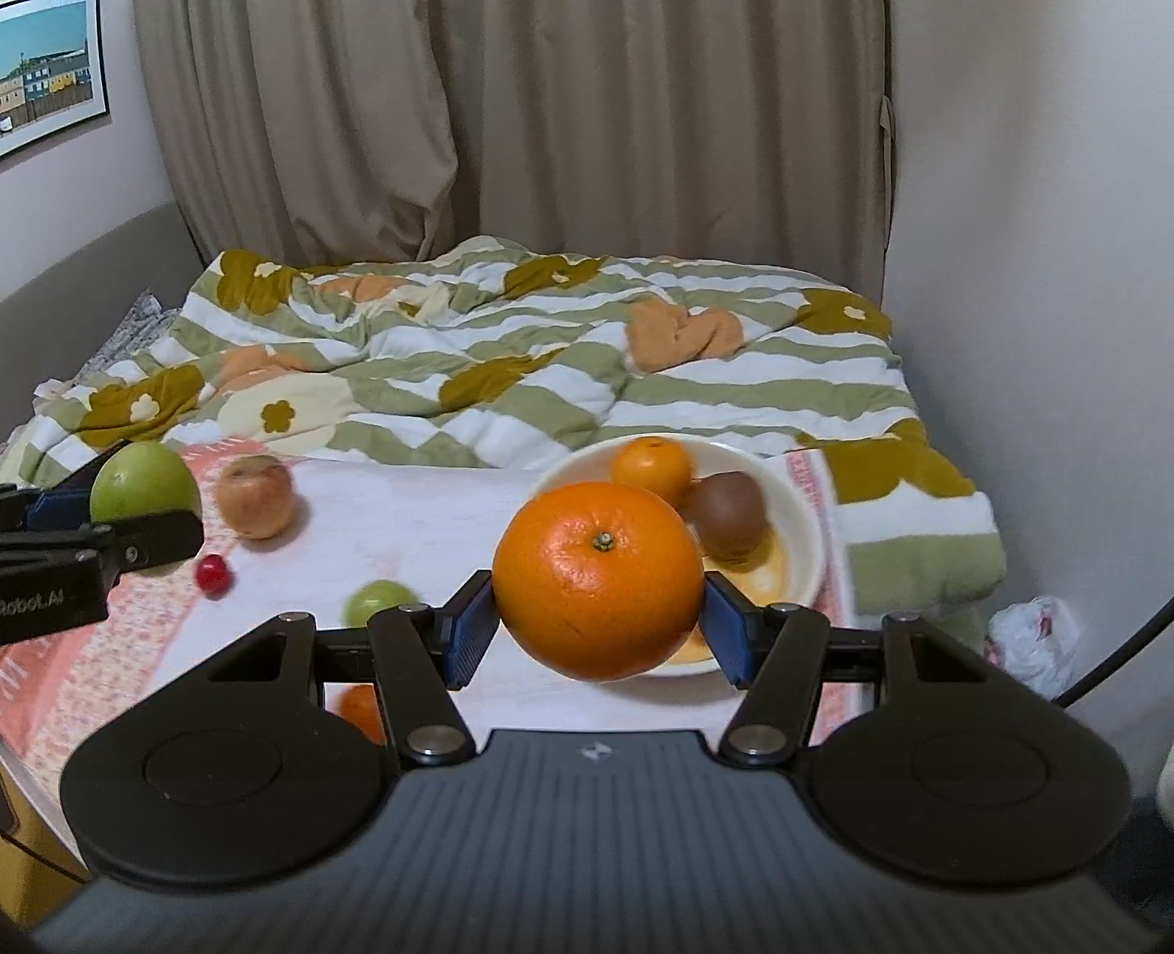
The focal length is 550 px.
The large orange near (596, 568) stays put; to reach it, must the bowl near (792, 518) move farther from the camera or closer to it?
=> Closer.
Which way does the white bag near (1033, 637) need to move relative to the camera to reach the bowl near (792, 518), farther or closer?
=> Closer.
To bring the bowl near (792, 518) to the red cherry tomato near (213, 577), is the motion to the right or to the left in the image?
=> Left.
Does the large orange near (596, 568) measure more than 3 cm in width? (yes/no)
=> Yes.
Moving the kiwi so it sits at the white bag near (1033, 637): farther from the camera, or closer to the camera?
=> Farther.
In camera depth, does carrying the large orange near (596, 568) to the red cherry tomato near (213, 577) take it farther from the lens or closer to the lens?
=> Farther.
